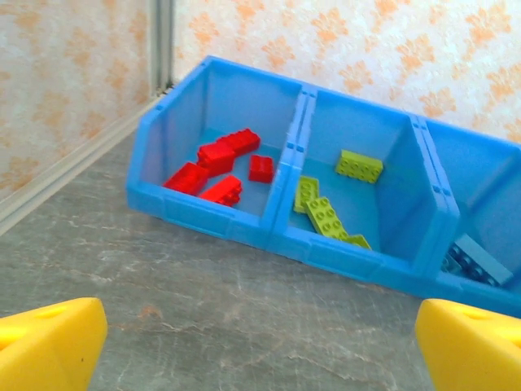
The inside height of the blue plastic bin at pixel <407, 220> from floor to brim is 10.9 cm.
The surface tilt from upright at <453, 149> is 2°.
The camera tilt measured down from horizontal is 42°.
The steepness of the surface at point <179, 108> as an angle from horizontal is 88°.
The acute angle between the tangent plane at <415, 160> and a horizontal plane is 88°.
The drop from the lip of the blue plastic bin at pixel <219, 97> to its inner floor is 10.9 cm.
